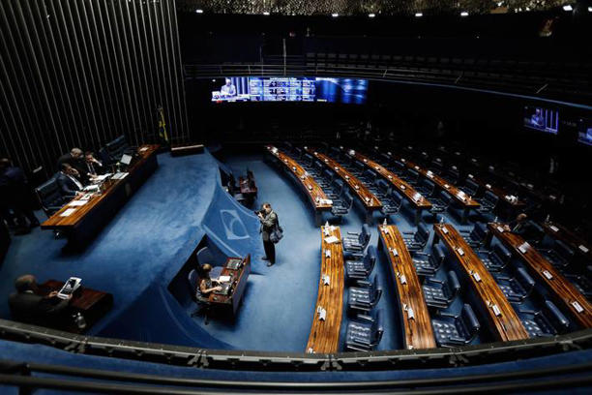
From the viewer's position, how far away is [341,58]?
49.9 feet

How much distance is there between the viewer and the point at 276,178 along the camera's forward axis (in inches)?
514

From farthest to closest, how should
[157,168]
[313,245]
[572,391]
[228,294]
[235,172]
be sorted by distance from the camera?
[235,172]
[157,168]
[313,245]
[228,294]
[572,391]

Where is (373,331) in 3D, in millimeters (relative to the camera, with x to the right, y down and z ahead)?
(1250, 2151, 5113)

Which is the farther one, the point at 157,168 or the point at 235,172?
the point at 235,172

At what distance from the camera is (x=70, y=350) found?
2.61m

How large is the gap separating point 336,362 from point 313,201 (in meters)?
6.79

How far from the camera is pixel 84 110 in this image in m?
9.83

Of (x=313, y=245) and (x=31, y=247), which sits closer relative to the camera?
(x=31, y=247)

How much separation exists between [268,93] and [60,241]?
10408 mm

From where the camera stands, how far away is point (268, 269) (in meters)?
7.45

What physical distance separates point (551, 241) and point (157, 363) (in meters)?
9.97

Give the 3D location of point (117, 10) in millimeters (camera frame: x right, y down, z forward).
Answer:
(-5656, -5932, 10094)

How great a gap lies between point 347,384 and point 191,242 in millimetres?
5790

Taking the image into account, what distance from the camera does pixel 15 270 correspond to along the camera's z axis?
5684 millimetres

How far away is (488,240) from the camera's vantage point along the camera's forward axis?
7938 mm

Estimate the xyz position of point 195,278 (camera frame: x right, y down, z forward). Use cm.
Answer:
(-186, 150, 593)

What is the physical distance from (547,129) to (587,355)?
9.80 metres

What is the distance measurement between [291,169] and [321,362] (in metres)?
9.37

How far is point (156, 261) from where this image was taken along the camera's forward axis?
19.7ft

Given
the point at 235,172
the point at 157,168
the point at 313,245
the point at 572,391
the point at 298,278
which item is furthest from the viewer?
the point at 235,172

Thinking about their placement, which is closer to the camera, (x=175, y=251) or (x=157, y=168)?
(x=175, y=251)

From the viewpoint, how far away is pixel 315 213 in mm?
9281
